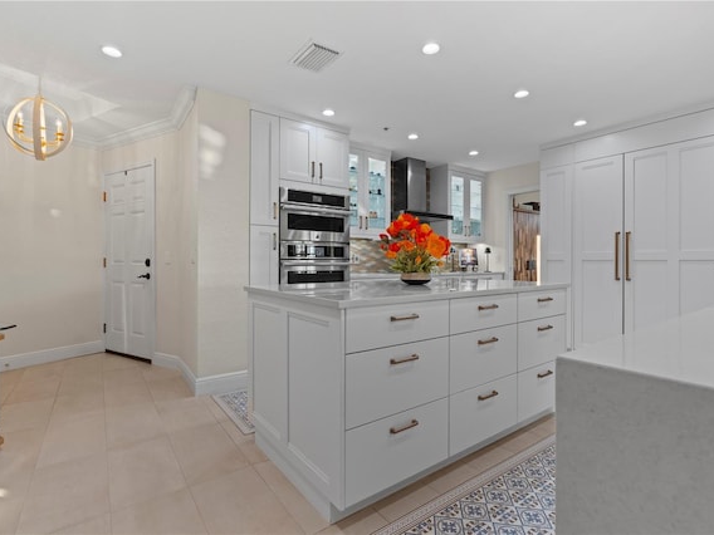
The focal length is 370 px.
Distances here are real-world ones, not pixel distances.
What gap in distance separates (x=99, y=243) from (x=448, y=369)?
14.1ft

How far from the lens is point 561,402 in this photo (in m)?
0.44

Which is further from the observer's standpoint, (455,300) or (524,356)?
(524,356)

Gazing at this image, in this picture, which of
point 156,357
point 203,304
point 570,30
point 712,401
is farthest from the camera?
point 156,357

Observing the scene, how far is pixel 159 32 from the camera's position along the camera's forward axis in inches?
92.6

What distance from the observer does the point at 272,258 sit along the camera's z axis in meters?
3.50

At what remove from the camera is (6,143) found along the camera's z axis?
361cm

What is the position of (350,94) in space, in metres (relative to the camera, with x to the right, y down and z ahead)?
(-0.06, -1.50, 3.25)

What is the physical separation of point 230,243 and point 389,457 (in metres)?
2.31

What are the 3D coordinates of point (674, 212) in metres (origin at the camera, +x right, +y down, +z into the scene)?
(3.03, -0.52, 3.58)

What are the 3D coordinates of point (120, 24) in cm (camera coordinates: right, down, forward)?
(-145, -148, 228)

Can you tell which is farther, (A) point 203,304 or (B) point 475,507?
(A) point 203,304

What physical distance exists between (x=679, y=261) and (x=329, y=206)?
3400 mm

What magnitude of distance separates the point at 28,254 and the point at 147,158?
1.51 meters

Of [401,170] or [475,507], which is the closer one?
[475,507]

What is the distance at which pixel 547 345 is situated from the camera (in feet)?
7.56

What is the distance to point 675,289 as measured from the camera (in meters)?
3.57

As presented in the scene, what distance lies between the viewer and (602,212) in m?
4.09

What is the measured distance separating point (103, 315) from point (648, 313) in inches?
231

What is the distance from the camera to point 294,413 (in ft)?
5.61

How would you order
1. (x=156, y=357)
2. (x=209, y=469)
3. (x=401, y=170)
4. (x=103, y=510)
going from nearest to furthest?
(x=103, y=510), (x=209, y=469), (x=156, y=357), (x=401, y=170)

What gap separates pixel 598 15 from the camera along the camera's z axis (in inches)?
86.3

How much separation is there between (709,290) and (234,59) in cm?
444
